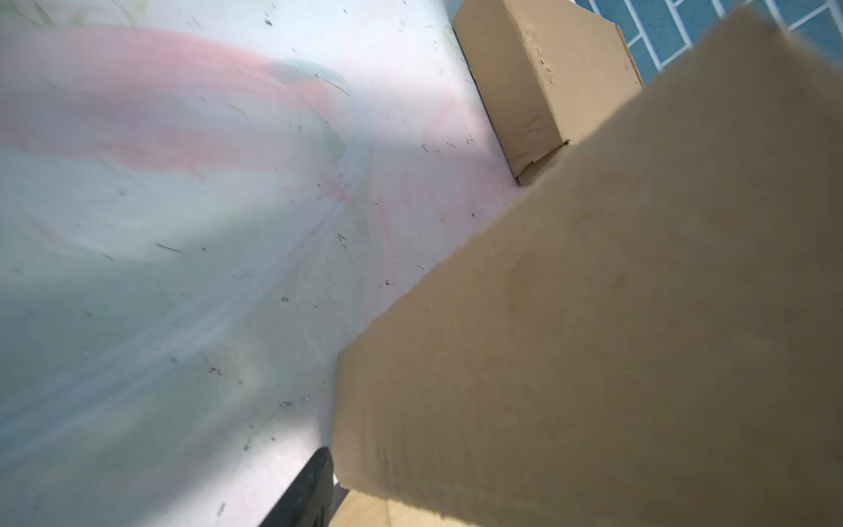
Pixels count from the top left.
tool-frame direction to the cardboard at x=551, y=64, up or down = up
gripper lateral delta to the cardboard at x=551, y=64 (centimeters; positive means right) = +13.7
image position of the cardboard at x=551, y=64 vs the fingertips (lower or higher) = higher
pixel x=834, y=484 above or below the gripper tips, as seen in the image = below
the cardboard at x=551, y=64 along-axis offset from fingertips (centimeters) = 27.2
